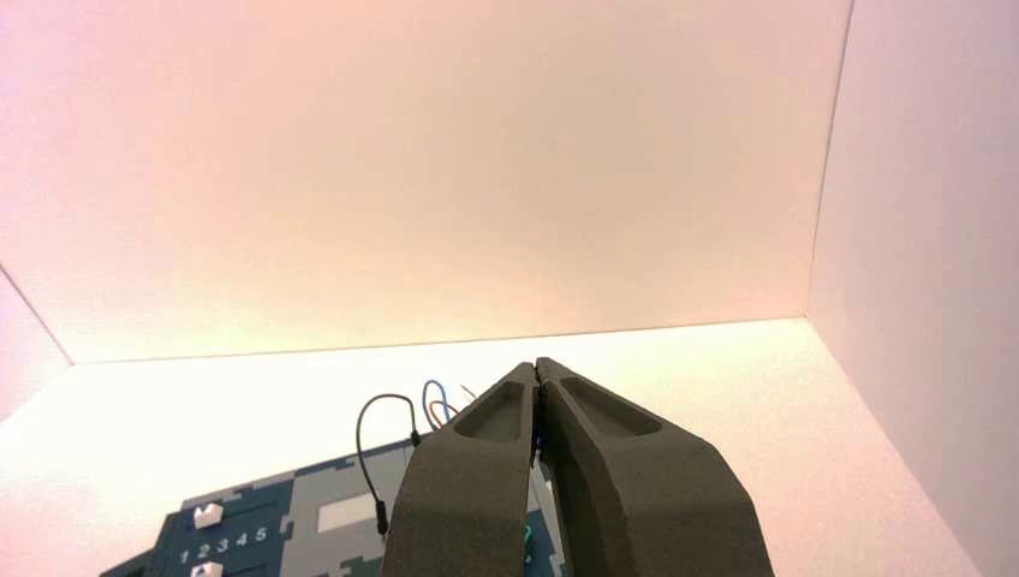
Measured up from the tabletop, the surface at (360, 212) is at 20.4 centimeters.
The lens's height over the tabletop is 43.5 centimeters.
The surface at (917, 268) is 16.8 centimeters above the tabletop.
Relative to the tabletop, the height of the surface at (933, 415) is 6.8 centimeters.
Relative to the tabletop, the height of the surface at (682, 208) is 16.3 centimeters.
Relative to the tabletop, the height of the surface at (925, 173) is 24.2 centimeters.
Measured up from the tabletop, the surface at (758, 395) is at 0.0 centimeters.
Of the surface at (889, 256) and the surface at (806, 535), the surface at (889, 256) is higher.
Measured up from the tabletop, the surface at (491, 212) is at 18.4 centimeters.
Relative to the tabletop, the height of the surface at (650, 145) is 24.2 centimeters.
